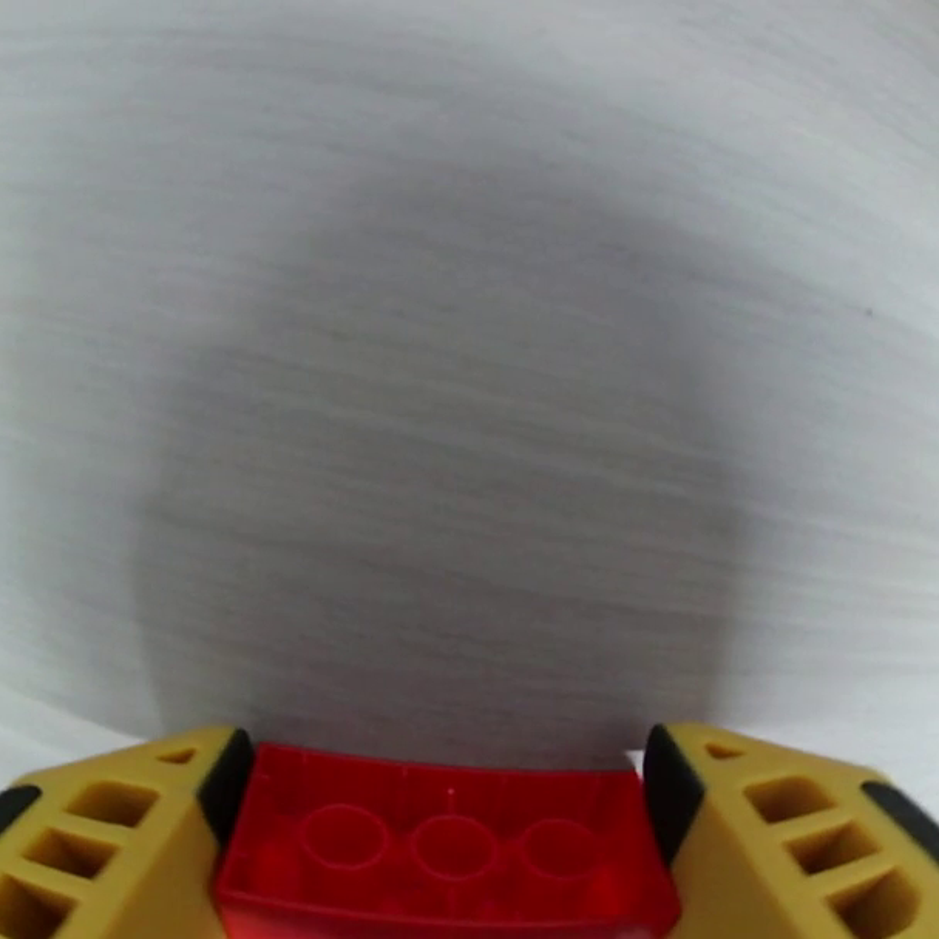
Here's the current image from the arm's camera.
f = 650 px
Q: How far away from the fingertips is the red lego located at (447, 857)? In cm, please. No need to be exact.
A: 2 centimeters
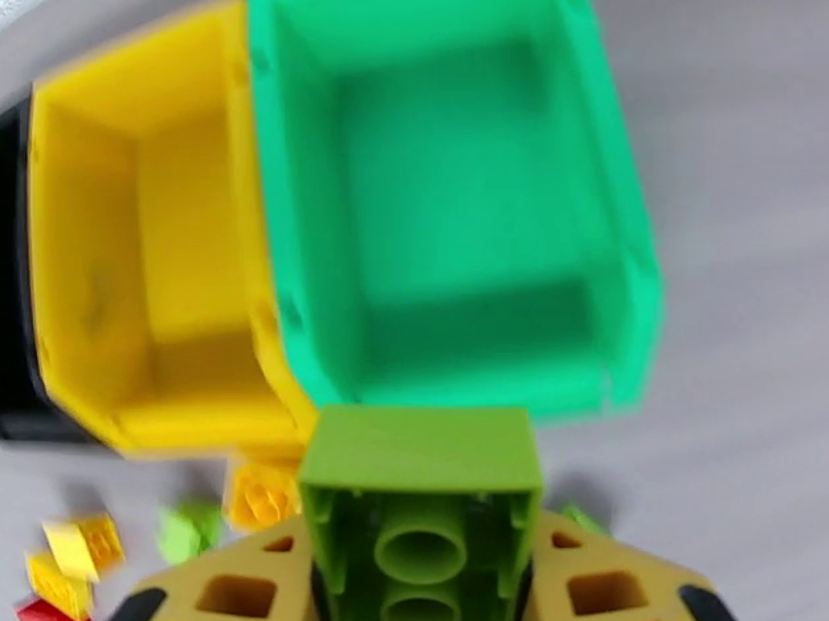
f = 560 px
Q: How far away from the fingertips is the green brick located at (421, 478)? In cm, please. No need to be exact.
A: 4 centimeters
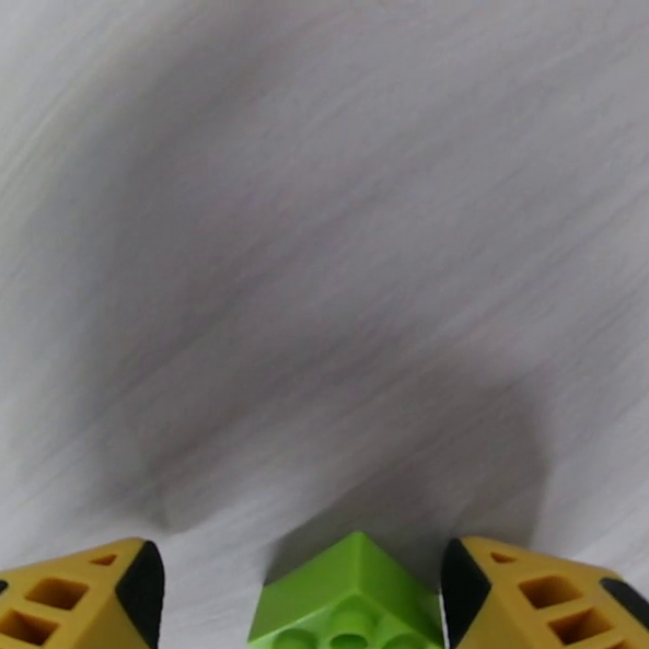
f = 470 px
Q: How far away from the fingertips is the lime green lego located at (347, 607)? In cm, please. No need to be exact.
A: 2 centimeters
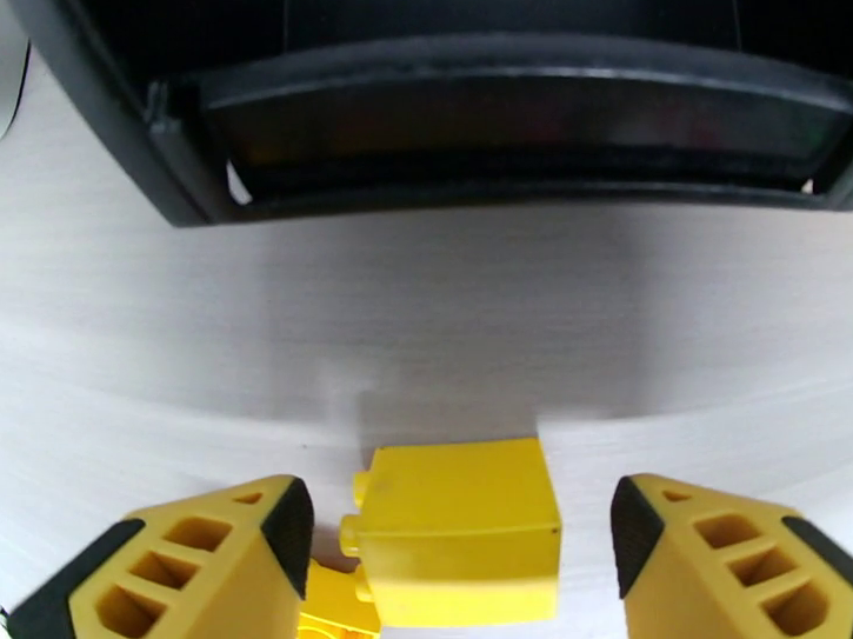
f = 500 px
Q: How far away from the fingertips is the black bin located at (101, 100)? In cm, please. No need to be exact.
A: 9 centimeters
